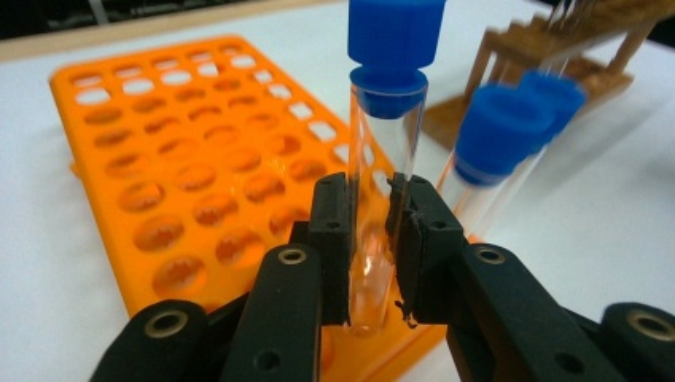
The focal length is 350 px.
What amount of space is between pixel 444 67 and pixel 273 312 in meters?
0.353

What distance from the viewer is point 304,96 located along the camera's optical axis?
0.206 meters

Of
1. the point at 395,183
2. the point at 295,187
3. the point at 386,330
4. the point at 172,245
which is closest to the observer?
the point at 395,183

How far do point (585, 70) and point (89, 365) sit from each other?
1.461 feet

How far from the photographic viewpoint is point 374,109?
5.8cm

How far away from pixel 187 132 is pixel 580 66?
378mm

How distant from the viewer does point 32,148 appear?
22.5cm

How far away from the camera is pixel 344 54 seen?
1.167 feet

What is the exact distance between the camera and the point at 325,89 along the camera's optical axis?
0.304 m

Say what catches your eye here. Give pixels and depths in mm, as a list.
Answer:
- blue cap [390,88]: 56 mm

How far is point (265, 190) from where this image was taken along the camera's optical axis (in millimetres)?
154

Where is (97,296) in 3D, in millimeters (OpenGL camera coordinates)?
(-113, -50, -162)

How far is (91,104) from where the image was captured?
0.607 ft

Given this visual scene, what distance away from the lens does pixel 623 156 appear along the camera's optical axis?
0.274 m

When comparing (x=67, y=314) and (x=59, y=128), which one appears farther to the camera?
(x=59, y=128)

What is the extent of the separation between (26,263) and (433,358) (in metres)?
0.202

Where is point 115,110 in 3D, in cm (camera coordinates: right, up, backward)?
(-11.9, 4.4, -18.4)

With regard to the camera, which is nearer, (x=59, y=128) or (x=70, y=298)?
(x=70, y=298)
